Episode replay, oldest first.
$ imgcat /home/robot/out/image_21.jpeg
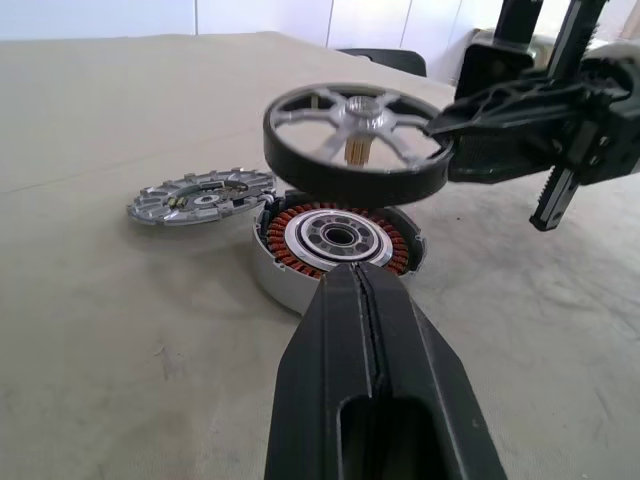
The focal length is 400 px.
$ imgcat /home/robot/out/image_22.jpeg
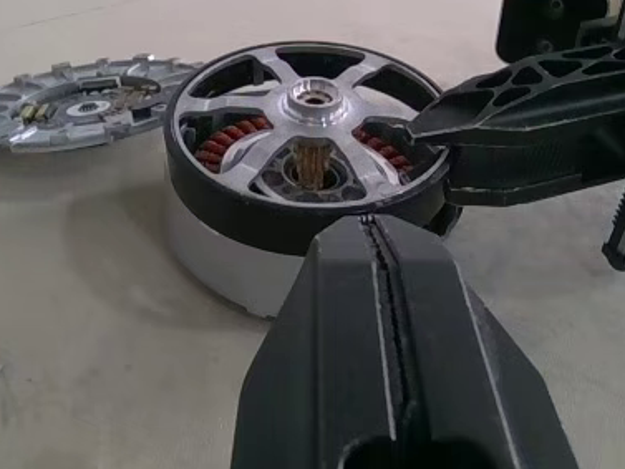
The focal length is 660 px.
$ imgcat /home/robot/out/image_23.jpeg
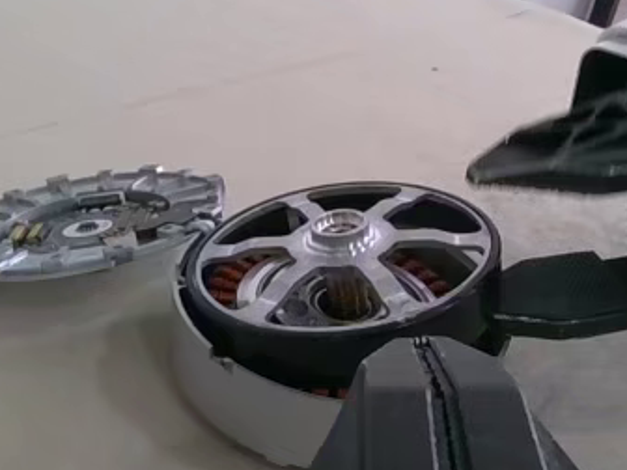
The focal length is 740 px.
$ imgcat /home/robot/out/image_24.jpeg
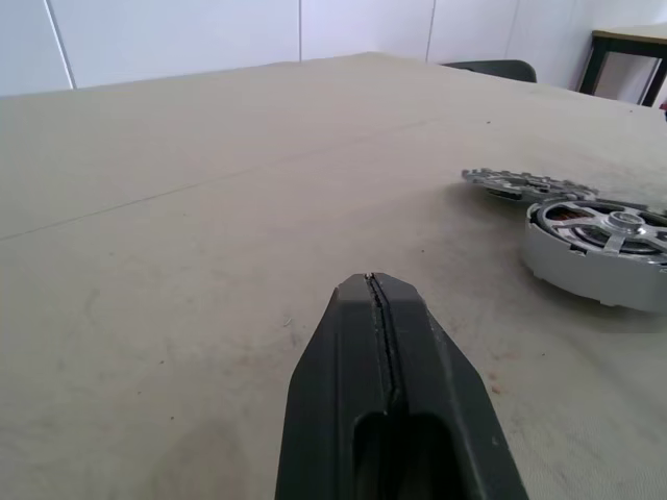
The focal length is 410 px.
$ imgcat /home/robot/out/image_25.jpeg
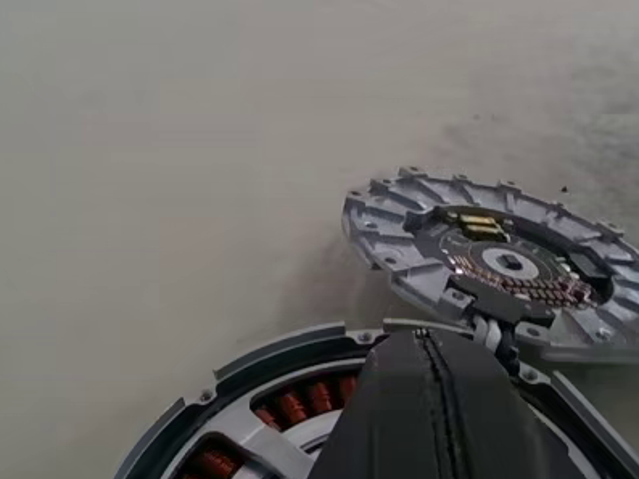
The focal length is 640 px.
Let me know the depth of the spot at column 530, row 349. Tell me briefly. The spot at column 530, row 349 sits about 131 millimeters away.
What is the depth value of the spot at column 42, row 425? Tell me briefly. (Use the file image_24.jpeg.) Maybe 140 millimeters.
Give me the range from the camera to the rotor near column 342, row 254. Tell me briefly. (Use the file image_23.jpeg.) Maybe 182 millimeters.
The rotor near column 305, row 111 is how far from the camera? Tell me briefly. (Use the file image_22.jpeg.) It's 171 millimeters away.
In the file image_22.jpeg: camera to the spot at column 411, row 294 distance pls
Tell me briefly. That's 71 millimeters.
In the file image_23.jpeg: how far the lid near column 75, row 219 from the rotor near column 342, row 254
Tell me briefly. I get 93 millimeters.
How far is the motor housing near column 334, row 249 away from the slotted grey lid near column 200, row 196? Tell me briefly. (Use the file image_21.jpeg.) Close to 95 millimeters.
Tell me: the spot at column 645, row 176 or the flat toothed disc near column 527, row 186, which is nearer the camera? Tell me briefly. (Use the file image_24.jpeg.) It looks like the flat toothed disc near column 527, row 186 is nearer.
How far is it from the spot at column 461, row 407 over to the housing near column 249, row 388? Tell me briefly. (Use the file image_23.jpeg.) 98 millimeters
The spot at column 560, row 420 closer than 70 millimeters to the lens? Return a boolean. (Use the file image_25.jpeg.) false
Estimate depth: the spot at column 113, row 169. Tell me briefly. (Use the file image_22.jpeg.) Roughly 212 millimeters from the viewpoint.
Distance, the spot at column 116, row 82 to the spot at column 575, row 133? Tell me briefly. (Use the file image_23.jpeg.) My estimate is 248 millimeters.
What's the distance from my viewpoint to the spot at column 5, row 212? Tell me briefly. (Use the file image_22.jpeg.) 190 millimeters.
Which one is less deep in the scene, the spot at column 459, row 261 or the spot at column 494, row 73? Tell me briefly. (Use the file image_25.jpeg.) The spot at column 459, row 261 is closest.
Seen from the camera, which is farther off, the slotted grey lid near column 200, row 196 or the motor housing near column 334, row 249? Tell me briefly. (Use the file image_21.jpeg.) The slotted grey lid.
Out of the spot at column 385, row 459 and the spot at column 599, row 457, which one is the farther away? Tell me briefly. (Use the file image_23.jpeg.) Probably the spot at column 599, row 457.
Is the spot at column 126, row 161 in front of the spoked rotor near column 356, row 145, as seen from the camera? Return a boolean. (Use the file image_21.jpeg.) false
